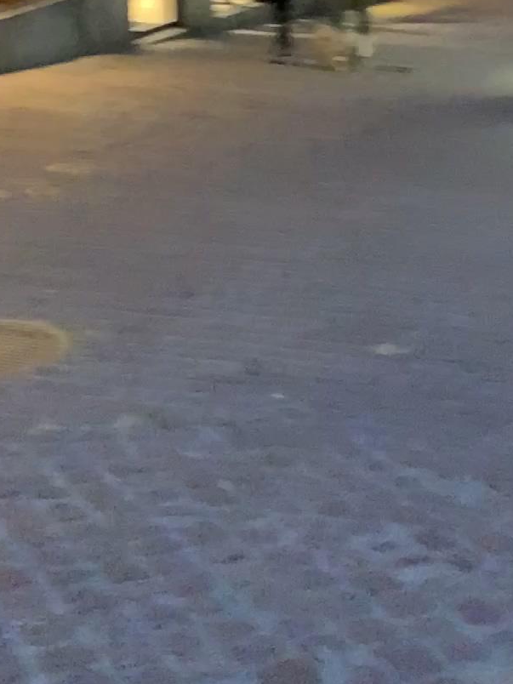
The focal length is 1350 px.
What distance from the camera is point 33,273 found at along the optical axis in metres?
4.94

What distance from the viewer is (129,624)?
2548 millimetres

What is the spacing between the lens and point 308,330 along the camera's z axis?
4.22m

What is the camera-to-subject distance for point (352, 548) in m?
2.85

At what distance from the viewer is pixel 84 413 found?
3565 millimetres

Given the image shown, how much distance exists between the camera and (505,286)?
475cm

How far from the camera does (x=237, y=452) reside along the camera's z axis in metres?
3.32
